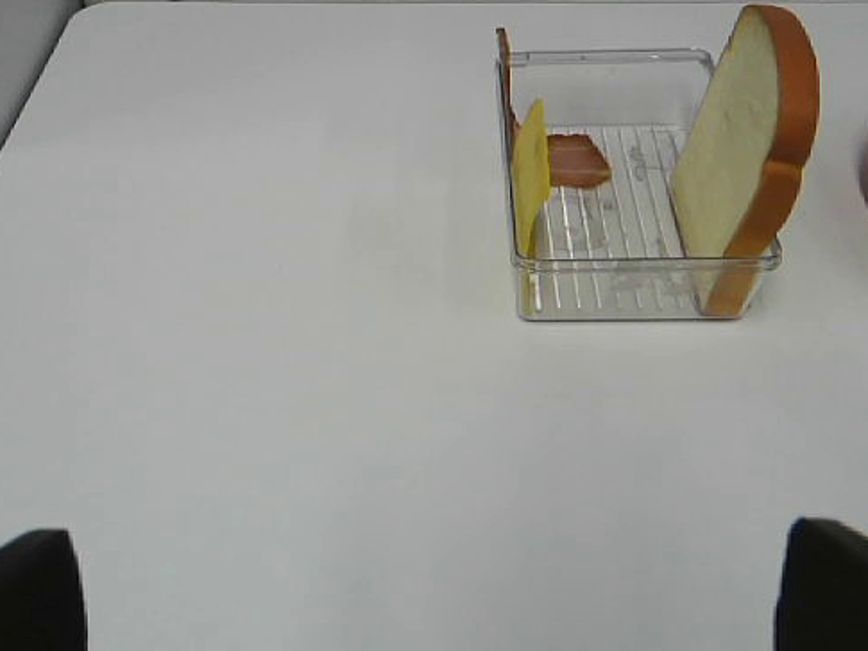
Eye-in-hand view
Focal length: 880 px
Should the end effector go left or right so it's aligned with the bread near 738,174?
right
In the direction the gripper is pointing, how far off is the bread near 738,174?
around 0.337 meters
